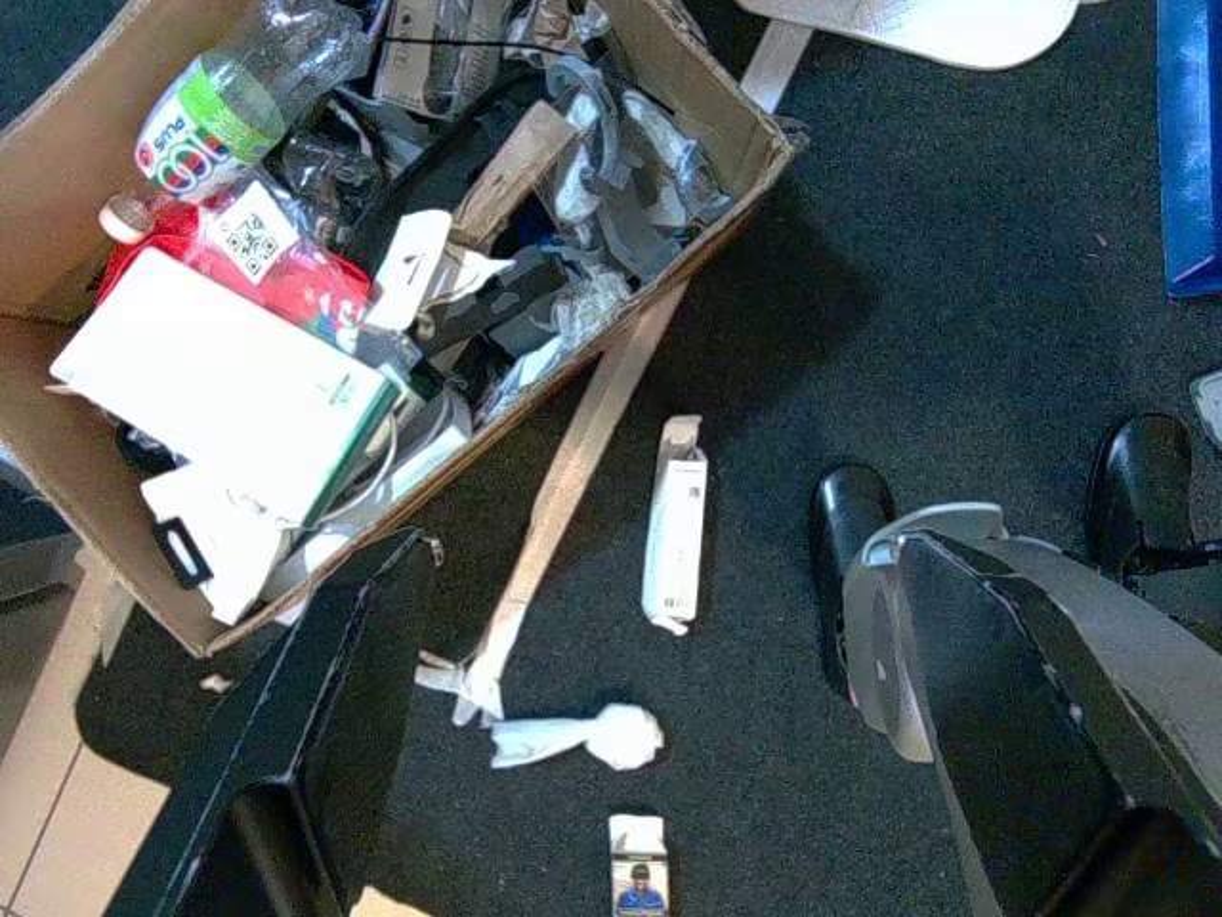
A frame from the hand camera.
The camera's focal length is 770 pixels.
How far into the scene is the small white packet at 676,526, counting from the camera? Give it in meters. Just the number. 0.606
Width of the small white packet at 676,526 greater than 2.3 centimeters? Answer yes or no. yes
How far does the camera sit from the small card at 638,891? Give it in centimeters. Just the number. 63.0
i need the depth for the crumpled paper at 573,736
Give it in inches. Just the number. 24.8
